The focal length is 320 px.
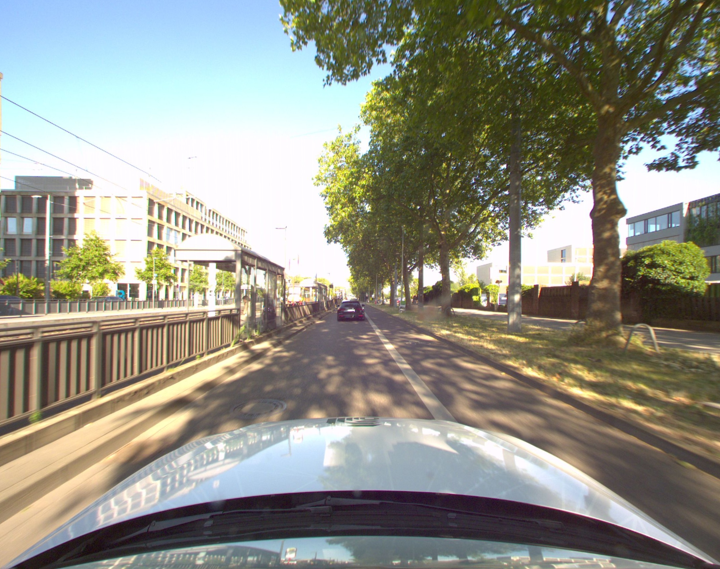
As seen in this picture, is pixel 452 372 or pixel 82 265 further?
pixel 82 265

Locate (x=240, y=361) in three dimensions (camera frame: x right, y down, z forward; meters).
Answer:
(-2.74, 1.73, 7.17)

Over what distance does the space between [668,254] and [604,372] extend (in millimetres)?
14912

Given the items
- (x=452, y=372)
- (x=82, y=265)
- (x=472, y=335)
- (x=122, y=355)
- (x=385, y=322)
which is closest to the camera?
(x=122, y=355)

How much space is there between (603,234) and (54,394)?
36.9 feet

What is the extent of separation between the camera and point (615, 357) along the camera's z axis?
7.22 meters

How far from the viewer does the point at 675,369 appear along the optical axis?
629 centimetres

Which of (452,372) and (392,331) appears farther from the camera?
(392,331)

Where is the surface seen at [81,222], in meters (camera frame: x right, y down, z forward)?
(-48.16, -10.54, 53.97)

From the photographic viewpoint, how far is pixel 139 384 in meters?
4.38

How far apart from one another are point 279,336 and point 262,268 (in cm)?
254

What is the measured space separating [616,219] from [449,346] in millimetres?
5403

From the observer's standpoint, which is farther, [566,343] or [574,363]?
[566,343]

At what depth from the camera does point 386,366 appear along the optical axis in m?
6.96

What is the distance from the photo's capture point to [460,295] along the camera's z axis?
46.1 meters

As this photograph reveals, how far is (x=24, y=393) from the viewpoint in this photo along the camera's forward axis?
289 centimetres

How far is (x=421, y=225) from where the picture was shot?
2607 cm

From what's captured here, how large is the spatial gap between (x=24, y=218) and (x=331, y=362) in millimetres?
75171

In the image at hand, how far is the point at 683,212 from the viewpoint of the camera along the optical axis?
50.4 metres

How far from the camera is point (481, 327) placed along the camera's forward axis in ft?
48.3

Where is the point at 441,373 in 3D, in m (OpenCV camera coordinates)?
(1.64, 1.78, 6.51)

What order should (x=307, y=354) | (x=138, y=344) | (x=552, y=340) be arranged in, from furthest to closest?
(x=552, y=340) > (x=307, y=354) > (x=138, y=344)

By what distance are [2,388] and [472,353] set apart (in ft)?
27.0
